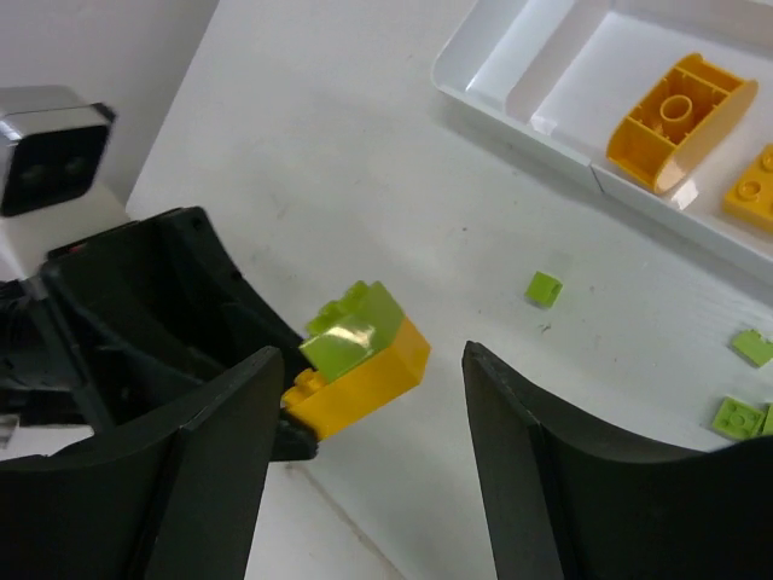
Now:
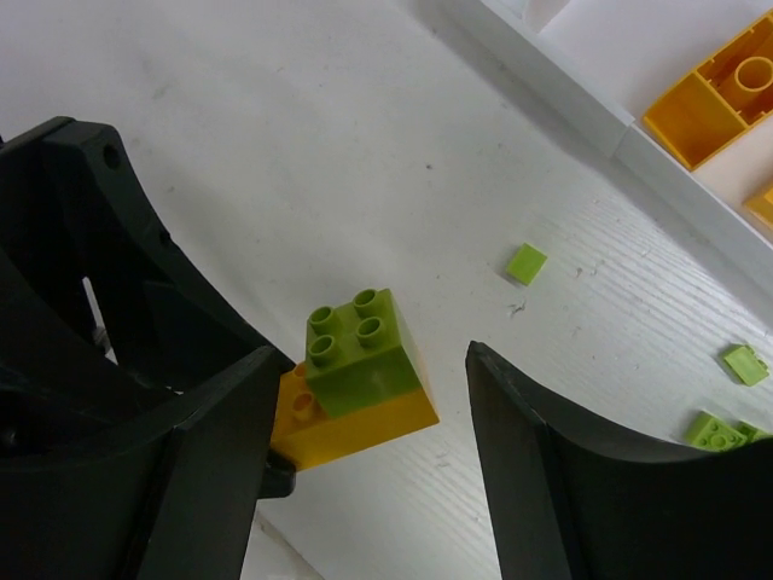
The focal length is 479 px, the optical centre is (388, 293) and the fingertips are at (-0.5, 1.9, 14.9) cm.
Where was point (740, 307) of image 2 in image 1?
[742, 297]
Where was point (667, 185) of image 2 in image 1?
[646, 206]
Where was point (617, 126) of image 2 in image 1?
[584, 168]
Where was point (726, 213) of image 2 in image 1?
[689, 219]
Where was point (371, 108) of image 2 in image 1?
[419, 195]
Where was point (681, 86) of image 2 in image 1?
[621, 129]
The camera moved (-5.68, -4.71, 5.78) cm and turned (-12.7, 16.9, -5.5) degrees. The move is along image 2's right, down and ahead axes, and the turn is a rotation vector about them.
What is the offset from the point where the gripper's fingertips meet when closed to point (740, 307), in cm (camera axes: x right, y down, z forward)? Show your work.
In image 1: (742, 297)
Lens distortion: small
With the camera's turn undone = (742, 297) rotated by (12.7, -16.9, 5.5) degrees = (564, 220)
Parallax in x = 564 − 740 = -176 px
Pixels from centre = 564 − 388 = 176 px
Depth = (focal length × move right − pixels from centre × move ahead) / parallax = (479 × (-5.68) − 176 × 5.78) / (-176) = (-2720.72 − 1017.28) / (-176) = -3738 / (-176) = 21.2 cm
Right of the camera ≈ 15.8 cm
Down from the camera ≈ 0.6 cm
From the fingertips = (right, down, depth) − fingertips = (15.8, 0.6, 21.2) − (-0.5, 1.9, 14.9) = (16.3, -1.3, 6.3) cm
Between the fingers? no
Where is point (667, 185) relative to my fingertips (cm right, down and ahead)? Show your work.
In image 1: (646, 206)
Lens distortion: small
With the camera's turn undone = (646, 206) rotated by (12.7, -16.9, 5.5) degrees = (505, 124)
Parallax in x = 505 − 667 = -162 px
Pixels from centre = 505 − 388 = 117 px
Depth = (focal length × move right − pixels from centre × move ahead) / parallax = (479 × (-5.68) − 117 × 5.78) / (-162) = (-2720.72 − 676.26) / (-162) = -3396.98 / (-162) = 21.0 cm
Right of the camera ≈ 12.4 cm
Down from the camera ≈ -4.8 cm
From the fingertips = (right, down, depth) − fingertips = (12.4, -4.8, 21.0) − (-0.5, 1.9, 14.9) = (12.9, -6.7, 6.1) cm
Between the fingers? no
